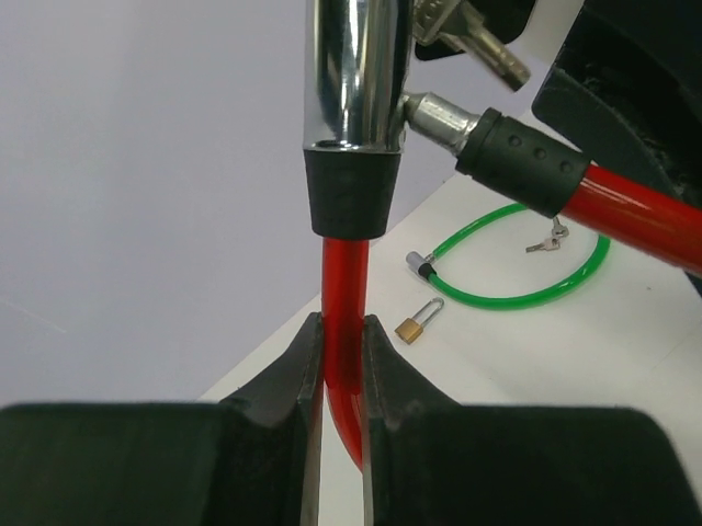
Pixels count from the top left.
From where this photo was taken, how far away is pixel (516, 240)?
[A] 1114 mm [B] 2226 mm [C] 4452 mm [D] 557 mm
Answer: D
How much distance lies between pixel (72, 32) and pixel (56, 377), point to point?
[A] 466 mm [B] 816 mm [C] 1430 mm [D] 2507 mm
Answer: A
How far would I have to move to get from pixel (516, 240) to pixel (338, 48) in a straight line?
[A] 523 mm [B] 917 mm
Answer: A
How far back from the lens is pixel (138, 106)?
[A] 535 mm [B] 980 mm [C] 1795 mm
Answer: A
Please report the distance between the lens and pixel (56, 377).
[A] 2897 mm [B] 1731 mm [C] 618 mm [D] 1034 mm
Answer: C
